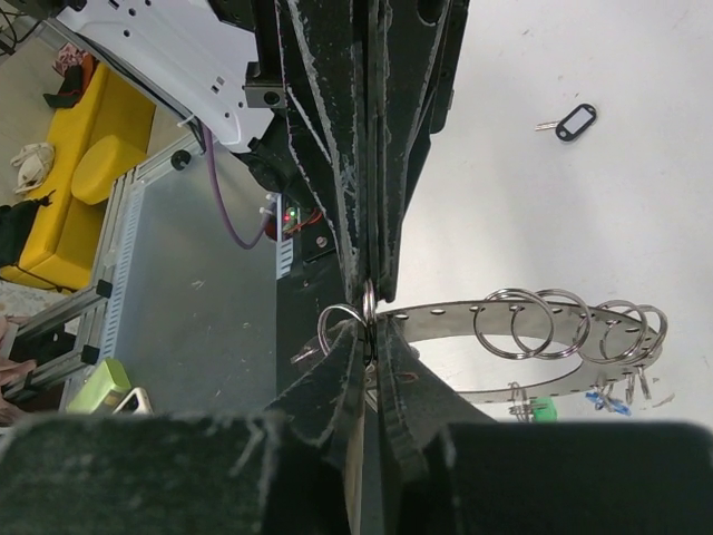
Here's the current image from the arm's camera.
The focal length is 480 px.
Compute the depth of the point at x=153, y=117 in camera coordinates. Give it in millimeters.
Maybe 2931 millimeters.
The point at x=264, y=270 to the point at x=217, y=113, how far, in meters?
0.222 meters
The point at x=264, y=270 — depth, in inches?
Roughly 25.6 inches from the viewpoint.
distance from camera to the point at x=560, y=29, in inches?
That's 21.7 inches.
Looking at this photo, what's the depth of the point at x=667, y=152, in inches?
Roughly 16.5 inches.
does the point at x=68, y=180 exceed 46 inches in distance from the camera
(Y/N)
Y
